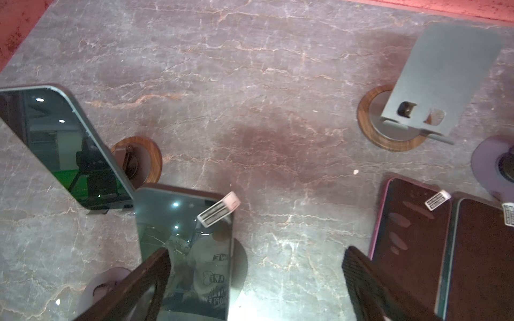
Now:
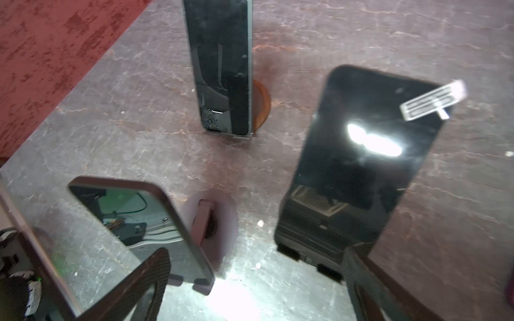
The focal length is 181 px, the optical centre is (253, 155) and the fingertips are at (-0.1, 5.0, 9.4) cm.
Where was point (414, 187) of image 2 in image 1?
[291, 218]
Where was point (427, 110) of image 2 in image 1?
[216, 219]
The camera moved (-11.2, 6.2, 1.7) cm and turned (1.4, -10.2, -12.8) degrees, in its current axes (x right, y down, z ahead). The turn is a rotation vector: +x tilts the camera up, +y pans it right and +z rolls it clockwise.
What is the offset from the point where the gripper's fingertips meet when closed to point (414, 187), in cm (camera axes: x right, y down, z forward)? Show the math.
Match in image 1: (291, 218)
Lens distortion: small
Corrected for the turn = (291, 218) rotated by (-1.4, 10.2, 12.8) degrees = (310, 237)
Shift in x = 310 − 414 = -104 px
Pixels from centre = 310 − 253 = 57 px
Depth = (focal length × move right − pixels from centre × move ahead) ÷ shift = (181 × (-11.2) − 57 × 1.7) ÷ (-104) = (-2027.2 − 96.9) ÷ (-104) = -2124.1 ÷ (-104) = 20.4 cm
Right of the camera ≈ 18.1 cm
Down from the camera ≈ 3.4 cm
Offset = (right, down, depth) − fingertips = (18.1, 3.4, 20.4) − (-0.1, 5.0, 9.4) = (18.2, -1.6, 11.0) cm
Would closing now pinch that exact spot? no
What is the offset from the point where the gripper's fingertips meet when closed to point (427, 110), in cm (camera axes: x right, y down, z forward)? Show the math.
Match in image 1: (216, 219)
Lens distortion: small
Corrected for the turn = (216, 219) rotated by (-1.4, 10.2, 12.8) degrees = (235, 216)
Shift in x = 235 − 427 = -192 px
Pixels from centre = 235 − 253 = -18 px
Depth = (focal length × move right − pixels from centre × move ahead) ÷ shift = (181 × (-11.2) − (-18) × 1.7) ÷ (-192) = (-2027.2 − (-30.6)) ÷ (-192) = -1996.6 ÷ (-192) = 10.4 cm
Right of the camera ≈ 10.0 cm
Down from the camera ≈ -2.4 cm
Offset = (right, down, depth) − fingertips = (10.0, -2.4, 10.4) − (-0.1, 5.0, 9.4) = (10.1, -7.4, 1.0) cm
Would closing now pinch that exact spot? no
